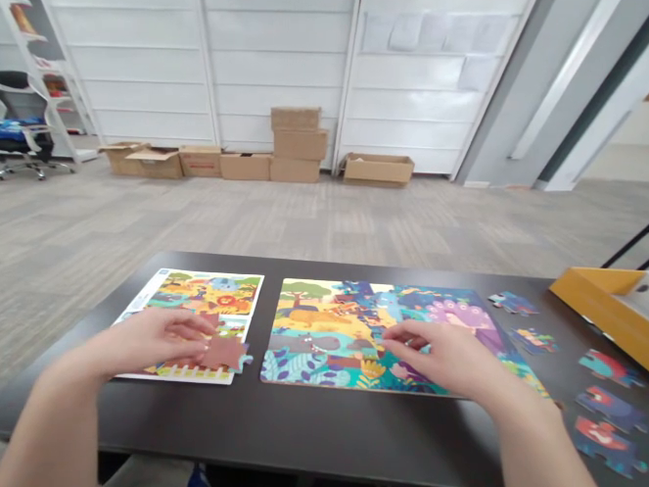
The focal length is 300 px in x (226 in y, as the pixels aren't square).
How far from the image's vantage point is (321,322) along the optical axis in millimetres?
405

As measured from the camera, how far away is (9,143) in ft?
7.403

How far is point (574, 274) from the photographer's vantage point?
1.672 ft

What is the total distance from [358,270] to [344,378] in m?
1.245

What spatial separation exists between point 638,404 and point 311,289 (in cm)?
40.4

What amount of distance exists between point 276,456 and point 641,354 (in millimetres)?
462

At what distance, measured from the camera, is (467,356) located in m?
0.276

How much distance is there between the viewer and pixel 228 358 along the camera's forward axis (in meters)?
0.325

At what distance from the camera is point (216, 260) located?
151.7cm

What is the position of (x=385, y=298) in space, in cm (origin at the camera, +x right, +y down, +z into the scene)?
(9.2, 11.3, 47.1)

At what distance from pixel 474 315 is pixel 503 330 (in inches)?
1.59

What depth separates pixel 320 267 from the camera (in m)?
1.540

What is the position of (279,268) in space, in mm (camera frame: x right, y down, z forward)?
(-232, 173, 1516)

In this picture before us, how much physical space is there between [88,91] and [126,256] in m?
2.273

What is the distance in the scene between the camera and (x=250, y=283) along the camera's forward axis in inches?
18.87

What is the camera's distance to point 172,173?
2.662m

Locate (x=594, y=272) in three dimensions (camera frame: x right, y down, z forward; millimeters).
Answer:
(414, 64, 512)

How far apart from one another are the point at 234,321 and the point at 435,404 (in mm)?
265
